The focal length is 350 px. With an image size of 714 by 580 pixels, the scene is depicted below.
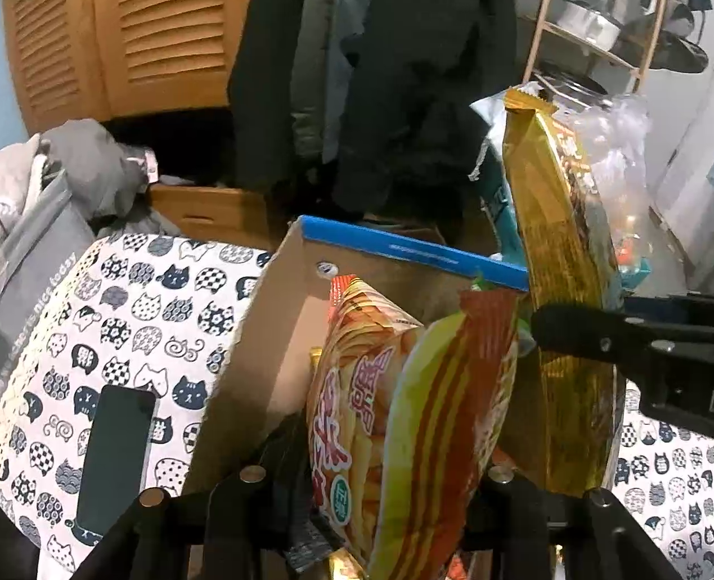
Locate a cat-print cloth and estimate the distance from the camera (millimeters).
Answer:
[117,323], 336 millimeters

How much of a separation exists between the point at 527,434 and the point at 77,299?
516 mm

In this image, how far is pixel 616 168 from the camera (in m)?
0.421

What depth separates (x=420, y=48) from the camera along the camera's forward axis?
378mm

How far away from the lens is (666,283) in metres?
1.078

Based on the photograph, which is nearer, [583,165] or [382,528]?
[382,528]

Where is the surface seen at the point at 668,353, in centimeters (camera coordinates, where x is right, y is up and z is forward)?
(7.4, -1.3, 5.6)

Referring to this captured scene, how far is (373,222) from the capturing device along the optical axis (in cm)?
87.3

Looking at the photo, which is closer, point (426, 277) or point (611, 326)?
point (611, 326)

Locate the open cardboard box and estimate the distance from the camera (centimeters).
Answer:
[264,346], 26.8 centimeters

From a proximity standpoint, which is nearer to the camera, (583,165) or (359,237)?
(583,165)

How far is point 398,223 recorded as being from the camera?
85.3 centimetres

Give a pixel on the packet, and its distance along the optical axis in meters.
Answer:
[562,290], 0.121 meters

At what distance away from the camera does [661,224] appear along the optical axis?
1.347 metres

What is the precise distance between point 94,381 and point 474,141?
0.643m

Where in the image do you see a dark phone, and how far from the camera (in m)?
(117,458), 0.246 m

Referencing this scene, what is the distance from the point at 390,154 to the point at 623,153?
395mm

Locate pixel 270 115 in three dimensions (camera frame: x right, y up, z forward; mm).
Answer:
(-141, 285, 499)

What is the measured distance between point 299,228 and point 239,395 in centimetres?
15.0

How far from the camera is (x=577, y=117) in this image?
0.514 metres

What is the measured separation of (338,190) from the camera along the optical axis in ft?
1.801
